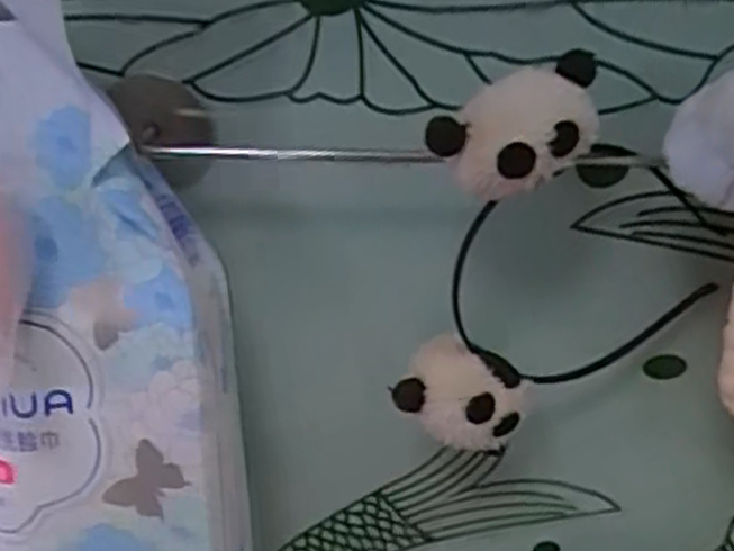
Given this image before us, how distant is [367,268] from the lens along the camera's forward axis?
1.534 ft

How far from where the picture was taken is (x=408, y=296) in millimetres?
485

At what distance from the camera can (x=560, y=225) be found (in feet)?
1.396

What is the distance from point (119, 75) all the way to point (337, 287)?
15.7 cm

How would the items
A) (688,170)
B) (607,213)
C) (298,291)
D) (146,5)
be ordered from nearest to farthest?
(688,170)
(146,5)
(607,213)
(298,291)

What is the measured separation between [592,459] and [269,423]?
21.2 centimetres

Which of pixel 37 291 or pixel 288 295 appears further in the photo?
pixel 288 295

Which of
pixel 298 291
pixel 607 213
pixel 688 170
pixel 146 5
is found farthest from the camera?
pixel 298 291

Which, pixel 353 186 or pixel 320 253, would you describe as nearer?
pixel 353 186

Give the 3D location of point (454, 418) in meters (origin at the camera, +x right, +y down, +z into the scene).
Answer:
(0.038, 0.062, 0.381)

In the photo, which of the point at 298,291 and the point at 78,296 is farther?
the point at 298,291

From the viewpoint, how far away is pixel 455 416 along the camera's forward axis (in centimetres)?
38.0

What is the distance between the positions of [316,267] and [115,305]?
12.1cm

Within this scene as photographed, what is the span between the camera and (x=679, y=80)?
394 mm

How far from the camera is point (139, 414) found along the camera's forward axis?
389 mm

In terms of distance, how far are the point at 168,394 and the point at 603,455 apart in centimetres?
23.5

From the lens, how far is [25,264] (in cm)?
36.6

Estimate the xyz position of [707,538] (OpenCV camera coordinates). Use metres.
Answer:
(0.192, 0.148, 0.487)

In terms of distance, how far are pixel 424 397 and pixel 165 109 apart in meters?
0.189

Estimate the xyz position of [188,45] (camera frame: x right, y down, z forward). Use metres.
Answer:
(-0.081, -0.105, 0.407)

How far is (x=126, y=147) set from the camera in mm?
371

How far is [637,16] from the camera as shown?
1.283 feet

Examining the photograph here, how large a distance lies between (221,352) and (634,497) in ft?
0.785
